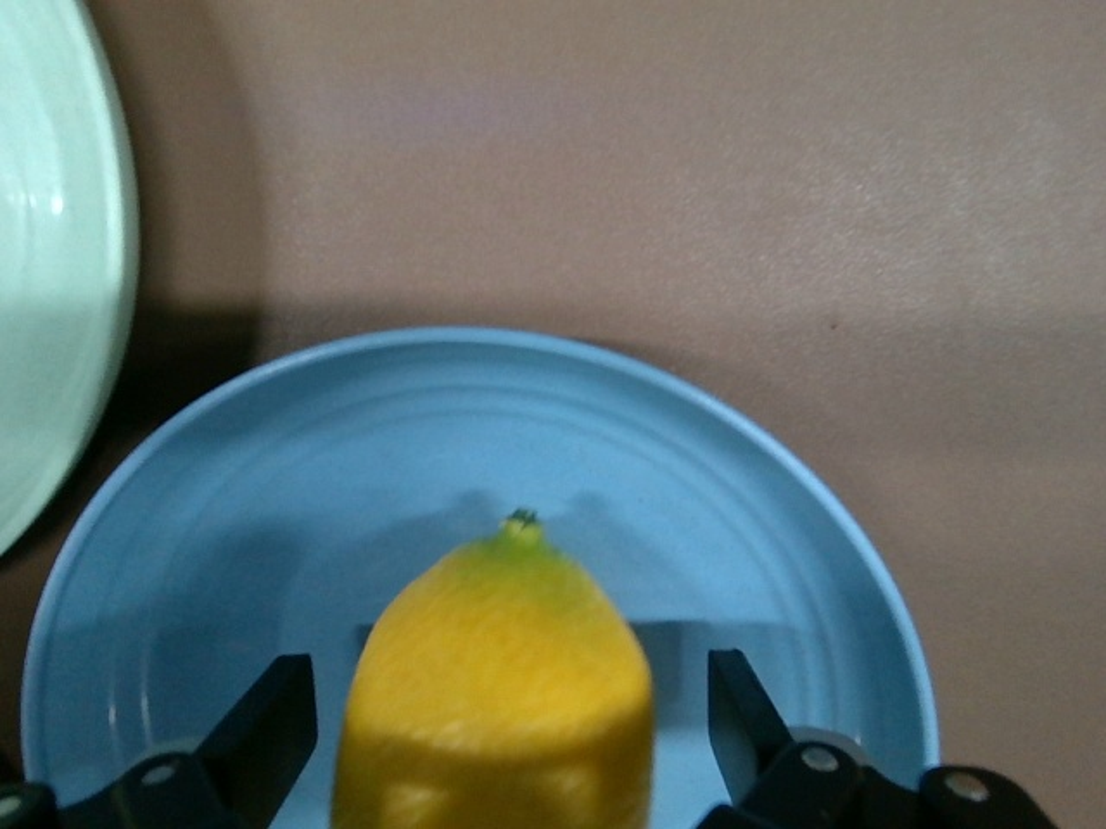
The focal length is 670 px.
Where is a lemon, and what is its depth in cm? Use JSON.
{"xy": [502, 703], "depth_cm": 10.9}
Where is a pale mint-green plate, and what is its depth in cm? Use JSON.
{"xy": [66, 171], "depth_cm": 14.4}
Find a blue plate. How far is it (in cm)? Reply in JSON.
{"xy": [260, 531], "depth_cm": 15.9}
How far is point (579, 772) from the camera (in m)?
0.108
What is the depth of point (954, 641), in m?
0.162
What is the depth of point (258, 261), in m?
0.155
